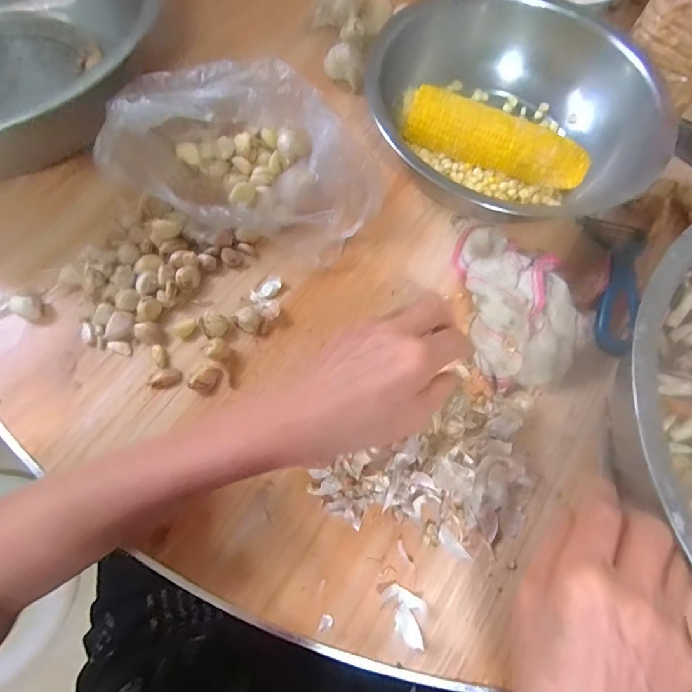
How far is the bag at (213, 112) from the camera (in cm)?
40.4
